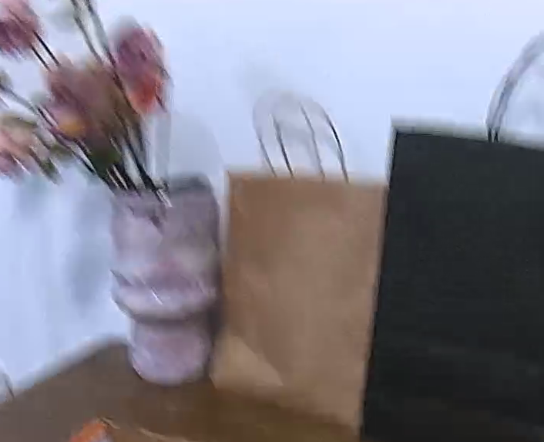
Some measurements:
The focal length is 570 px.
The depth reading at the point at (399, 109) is 60.9 cm.
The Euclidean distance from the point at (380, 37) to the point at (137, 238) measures 34.9 cm.
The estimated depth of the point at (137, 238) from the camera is 64.5 cm.
